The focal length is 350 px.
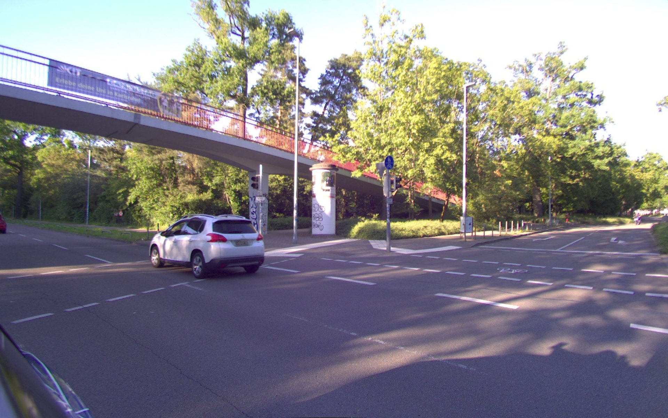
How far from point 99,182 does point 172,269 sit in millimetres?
39004

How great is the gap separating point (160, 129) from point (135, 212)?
66.4 feet

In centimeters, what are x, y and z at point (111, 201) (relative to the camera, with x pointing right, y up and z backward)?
(-2167, 64, -3456)

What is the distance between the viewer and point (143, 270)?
381 inches

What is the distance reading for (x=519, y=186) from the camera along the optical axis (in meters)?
35.9

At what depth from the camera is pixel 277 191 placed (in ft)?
105

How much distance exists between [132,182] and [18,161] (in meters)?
41.9

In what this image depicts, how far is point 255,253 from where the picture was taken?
24.1 feet

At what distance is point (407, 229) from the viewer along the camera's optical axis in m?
20.0

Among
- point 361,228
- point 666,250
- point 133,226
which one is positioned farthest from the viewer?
point 133,226

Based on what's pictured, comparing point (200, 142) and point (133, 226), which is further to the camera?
point (133, 226)

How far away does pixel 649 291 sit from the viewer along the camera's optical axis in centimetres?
721

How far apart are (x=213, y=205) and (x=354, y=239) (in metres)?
16.2

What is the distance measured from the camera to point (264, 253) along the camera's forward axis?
295 inches

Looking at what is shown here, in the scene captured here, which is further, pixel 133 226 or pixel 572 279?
pixel 133 226

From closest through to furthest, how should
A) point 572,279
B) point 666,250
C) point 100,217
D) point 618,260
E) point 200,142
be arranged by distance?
point 572,279 → point 618,260 → point 666,250 → point 200,142 → point 100,217

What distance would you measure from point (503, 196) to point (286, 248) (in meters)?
32.2

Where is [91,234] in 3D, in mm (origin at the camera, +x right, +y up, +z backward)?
(-16667, -1842, -24344)

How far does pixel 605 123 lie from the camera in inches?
1663

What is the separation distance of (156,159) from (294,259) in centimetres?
2474

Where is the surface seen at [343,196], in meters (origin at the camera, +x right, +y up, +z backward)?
(1.39, 1.01, -33.07)

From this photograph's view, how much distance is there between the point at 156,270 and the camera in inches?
376

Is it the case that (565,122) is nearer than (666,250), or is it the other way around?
(666,250)
